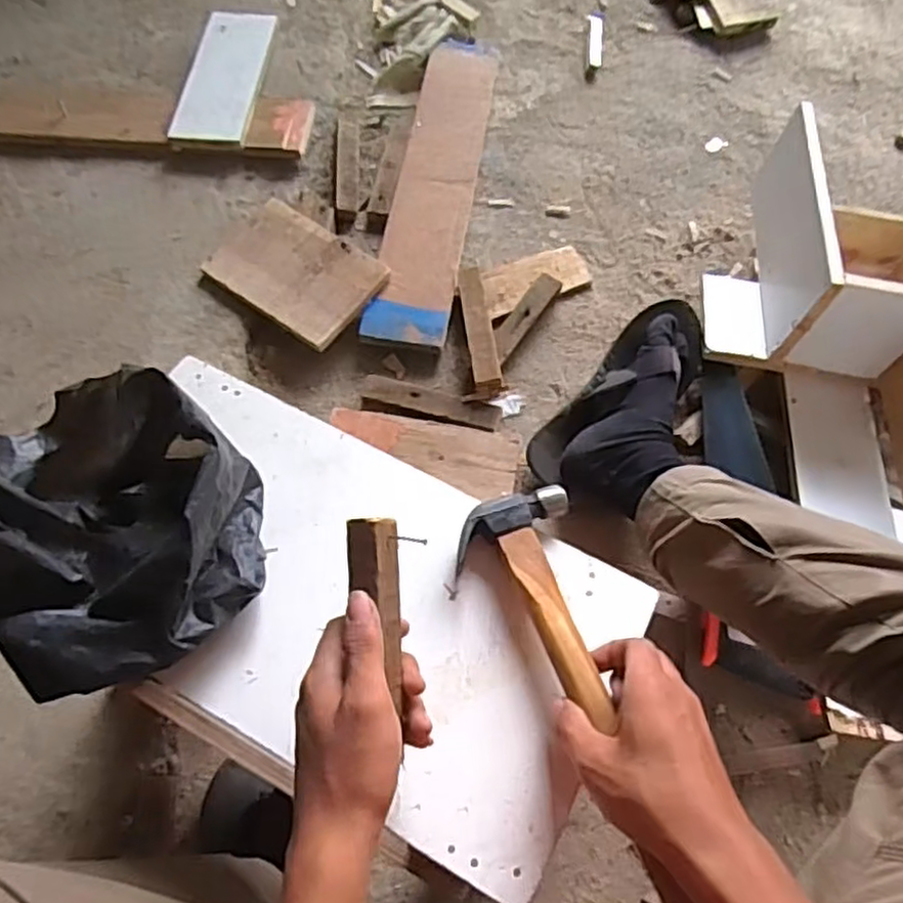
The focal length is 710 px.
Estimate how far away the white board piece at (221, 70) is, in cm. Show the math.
Edges: (249, 13), (202, 142)
Physical span ≈ 19.9 cm
Apparent span = √((249 − 202)² + (142 − 13)²) = 137 px
Depth = focal length × physical span / apparent span = 710 × 19.9 / 137 = 103.1 cm
